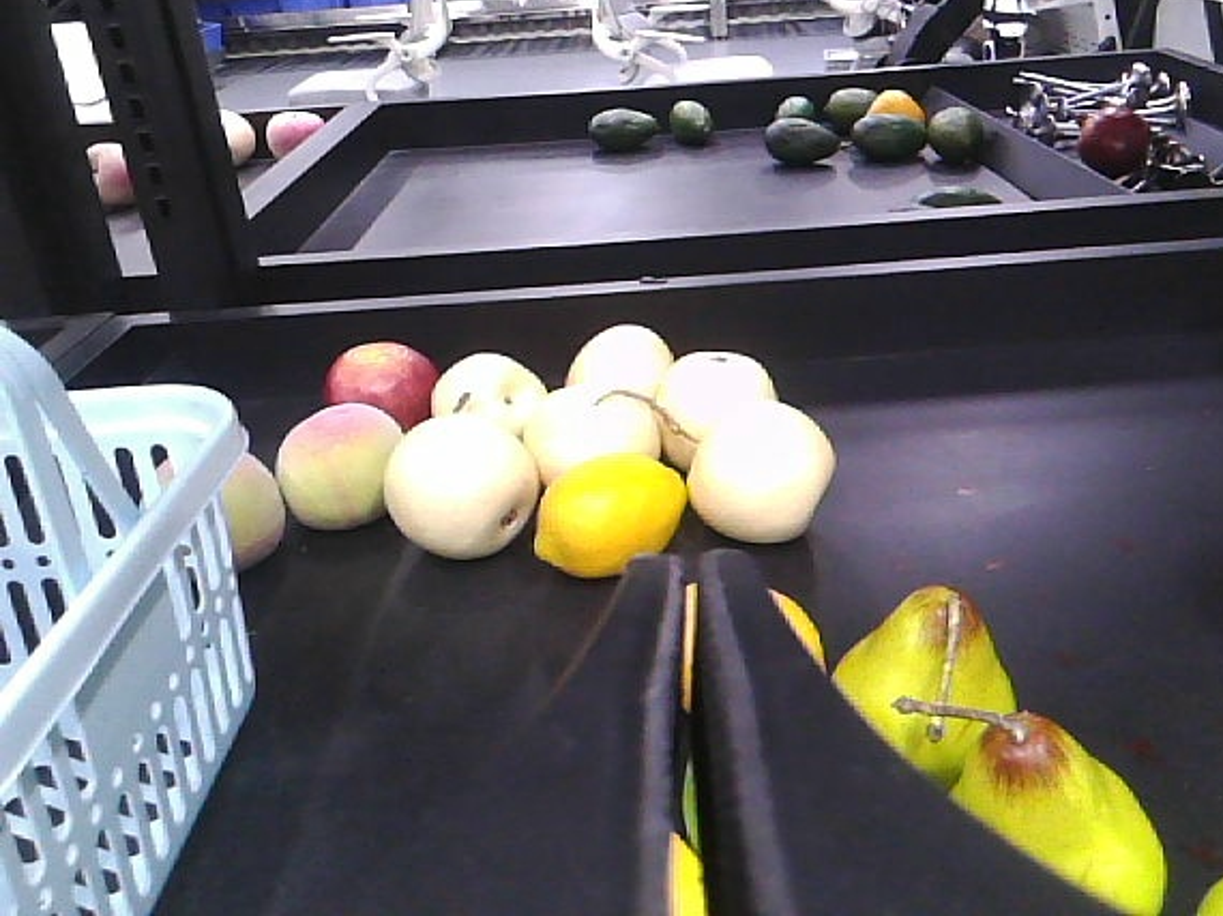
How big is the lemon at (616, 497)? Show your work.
True size ≈ 7.5 cm
Opposite edges: (578, 575), (638, 454)
Apparent size = √((638 - 578)² + (575 - 454)²) = 135 px
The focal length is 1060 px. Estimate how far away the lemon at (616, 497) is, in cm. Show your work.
Depth = focal length × true size / apparent size = 1060 × 7.5 / 135 = 58.9 cm
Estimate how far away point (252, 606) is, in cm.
59.5
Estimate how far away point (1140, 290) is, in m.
0.829
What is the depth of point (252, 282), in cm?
90.1
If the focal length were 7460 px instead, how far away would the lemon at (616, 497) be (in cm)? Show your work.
Depth = focal length × true size / apparent size = 7460 × 7.5 / 135 = 414.4 cm
